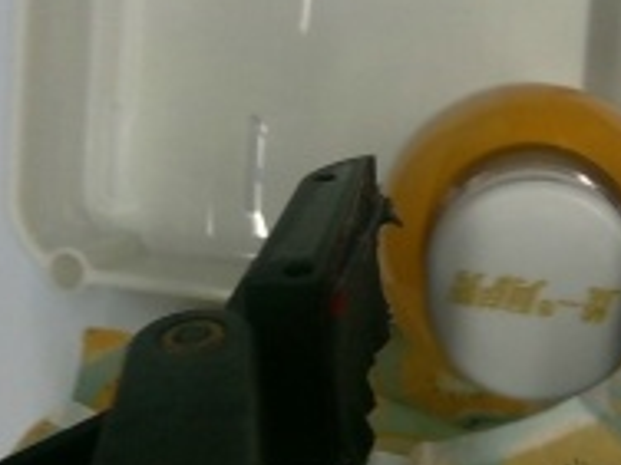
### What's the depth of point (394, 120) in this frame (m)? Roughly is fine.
Somewhere near 0.26 m.

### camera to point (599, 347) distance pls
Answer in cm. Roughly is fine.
Roughly 9 cm from the viewpoint.

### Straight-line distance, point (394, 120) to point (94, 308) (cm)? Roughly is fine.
Roughly 14 cm.

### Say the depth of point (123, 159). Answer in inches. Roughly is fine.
Roughly 11 in.

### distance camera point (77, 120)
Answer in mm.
Estimated at 283 mm.

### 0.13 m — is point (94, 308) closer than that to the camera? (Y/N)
N

